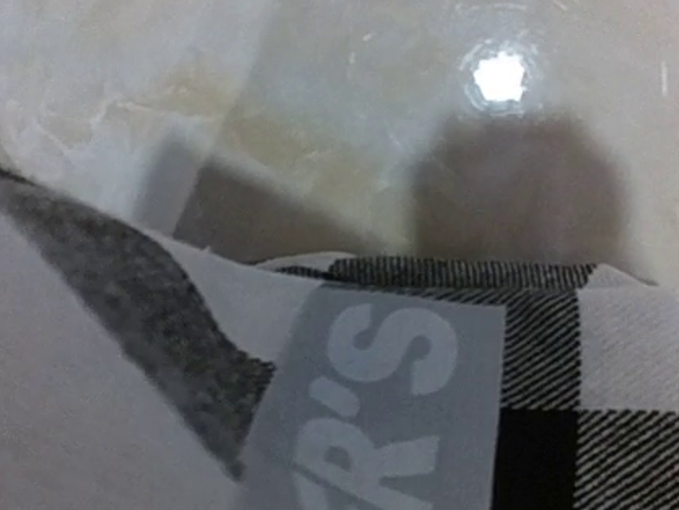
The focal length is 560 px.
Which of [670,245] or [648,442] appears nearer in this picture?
[648,442]

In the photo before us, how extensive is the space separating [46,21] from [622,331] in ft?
0.453

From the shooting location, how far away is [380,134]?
9.7 cm

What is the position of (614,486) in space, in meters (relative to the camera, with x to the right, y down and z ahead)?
(0.032, 0.027, 0.055)

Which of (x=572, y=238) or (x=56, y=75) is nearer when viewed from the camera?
(x=572, y=238)

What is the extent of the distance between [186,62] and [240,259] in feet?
0.136

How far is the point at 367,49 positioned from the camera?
0.095 meters

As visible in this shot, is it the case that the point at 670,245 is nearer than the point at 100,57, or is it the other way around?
the point at 670,245

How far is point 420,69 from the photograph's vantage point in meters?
0.093

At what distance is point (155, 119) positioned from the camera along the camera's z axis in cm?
11.0

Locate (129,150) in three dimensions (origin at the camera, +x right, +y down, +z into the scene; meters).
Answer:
(-0.045, -0.022, 0.113)

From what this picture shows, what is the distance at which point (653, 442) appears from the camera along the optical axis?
2.27 inches

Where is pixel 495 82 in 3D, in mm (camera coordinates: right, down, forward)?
(26, -30, 90)

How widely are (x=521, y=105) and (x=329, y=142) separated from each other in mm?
35

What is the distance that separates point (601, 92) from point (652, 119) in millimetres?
10

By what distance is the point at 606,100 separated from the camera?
8.4 centimetres

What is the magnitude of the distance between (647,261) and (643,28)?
0.136ft

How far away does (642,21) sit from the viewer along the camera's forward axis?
80 mm

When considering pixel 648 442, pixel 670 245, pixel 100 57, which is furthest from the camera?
pixel 100 57

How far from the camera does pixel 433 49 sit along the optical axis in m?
0.092

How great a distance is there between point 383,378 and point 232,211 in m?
0.051

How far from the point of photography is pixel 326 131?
0.100m

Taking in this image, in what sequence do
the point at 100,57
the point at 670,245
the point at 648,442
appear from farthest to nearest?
the point at 100,57 > the point at 670,245 > the point at 648,442
